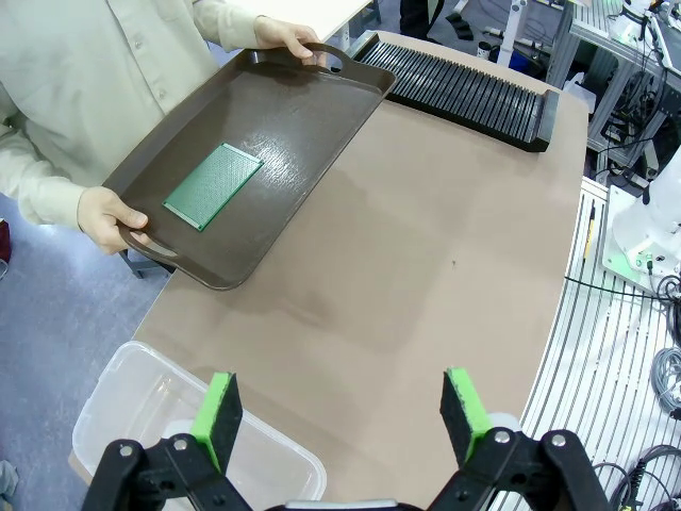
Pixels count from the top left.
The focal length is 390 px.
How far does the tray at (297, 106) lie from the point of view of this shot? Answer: 20.8 inches
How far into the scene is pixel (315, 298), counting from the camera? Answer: 22.6 inches
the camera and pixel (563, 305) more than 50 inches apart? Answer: no
